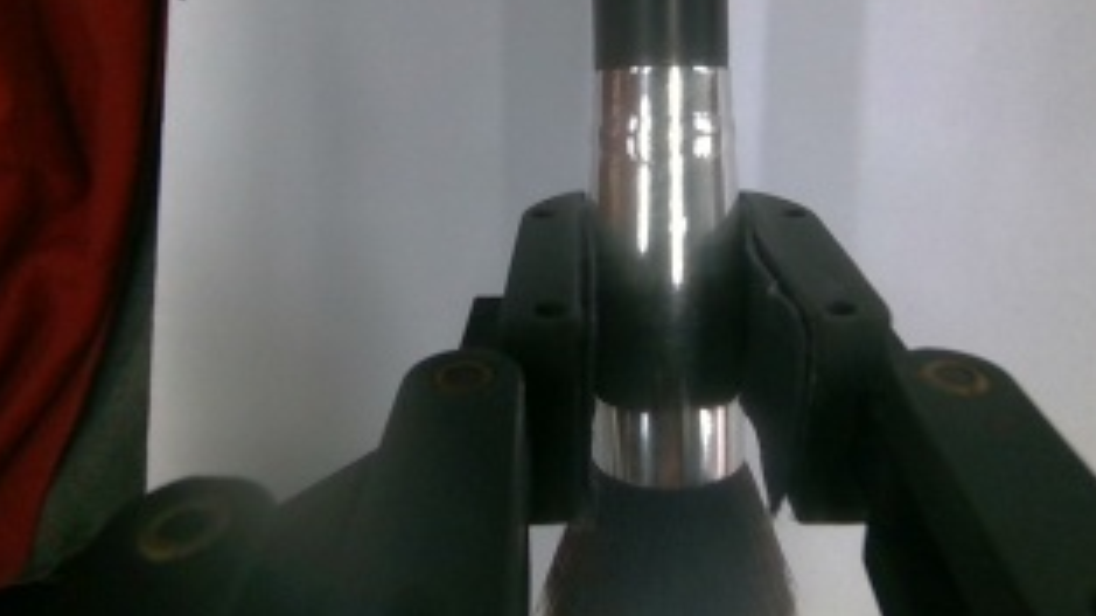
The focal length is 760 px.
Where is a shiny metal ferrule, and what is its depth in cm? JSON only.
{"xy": [670, 442], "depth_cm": 8.8}
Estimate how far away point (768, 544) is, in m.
0.087
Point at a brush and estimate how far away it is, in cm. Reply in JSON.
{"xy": [670, 565], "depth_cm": 8.3}
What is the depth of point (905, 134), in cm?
15.6
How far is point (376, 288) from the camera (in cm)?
15.7
